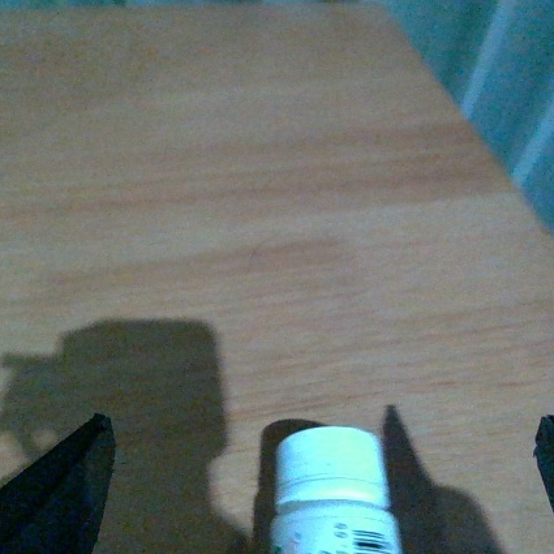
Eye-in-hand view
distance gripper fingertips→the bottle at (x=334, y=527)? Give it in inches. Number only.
0.9
